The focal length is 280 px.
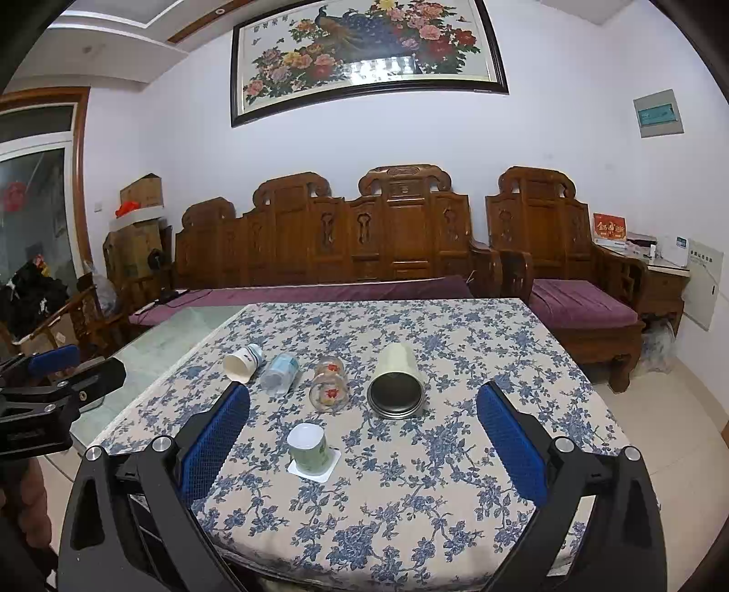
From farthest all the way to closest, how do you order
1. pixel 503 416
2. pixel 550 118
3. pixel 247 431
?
pixel 550 118, pixel 247 431, pixel 503 416

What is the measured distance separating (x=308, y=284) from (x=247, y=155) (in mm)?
1007

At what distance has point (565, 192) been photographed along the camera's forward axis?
1.25 metres

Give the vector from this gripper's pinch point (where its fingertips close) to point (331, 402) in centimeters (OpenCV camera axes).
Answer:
(-5.6, 13.4, 35.1)

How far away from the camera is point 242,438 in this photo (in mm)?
399

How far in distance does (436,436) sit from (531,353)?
0.33 metres

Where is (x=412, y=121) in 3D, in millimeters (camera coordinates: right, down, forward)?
(286, -1081, 1357)

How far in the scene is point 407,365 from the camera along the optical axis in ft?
1.41

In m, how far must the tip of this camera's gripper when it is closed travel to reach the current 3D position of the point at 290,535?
0.27

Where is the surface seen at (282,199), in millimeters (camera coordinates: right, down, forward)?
(-502, -673, 1620)

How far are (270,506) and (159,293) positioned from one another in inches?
80.47

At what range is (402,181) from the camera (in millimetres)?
1465

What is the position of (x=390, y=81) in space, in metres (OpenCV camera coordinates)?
(0.164, -1.350, 1.275)

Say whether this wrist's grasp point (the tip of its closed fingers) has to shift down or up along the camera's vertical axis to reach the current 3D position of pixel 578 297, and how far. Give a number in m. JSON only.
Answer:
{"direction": "up", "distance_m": 0.082}

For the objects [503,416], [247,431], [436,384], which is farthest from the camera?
[436,384]

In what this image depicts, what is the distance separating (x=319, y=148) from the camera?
1510 millimetres

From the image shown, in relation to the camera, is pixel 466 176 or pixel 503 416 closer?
pixel 503 416

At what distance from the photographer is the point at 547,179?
1.26 m

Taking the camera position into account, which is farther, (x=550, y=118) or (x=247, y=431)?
(x=550, y=118)

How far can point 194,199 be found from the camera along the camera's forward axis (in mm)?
1773

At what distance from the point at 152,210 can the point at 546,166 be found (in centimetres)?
282.5

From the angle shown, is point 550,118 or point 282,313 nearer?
point 282,313

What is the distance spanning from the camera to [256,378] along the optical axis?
0.57 m

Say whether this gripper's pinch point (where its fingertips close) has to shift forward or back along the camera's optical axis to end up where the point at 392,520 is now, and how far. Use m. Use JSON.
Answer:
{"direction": "forward", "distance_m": 0.130}

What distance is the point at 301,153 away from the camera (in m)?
1.54

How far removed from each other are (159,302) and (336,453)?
5.946 ft

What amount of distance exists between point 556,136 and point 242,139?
2058 millimetres
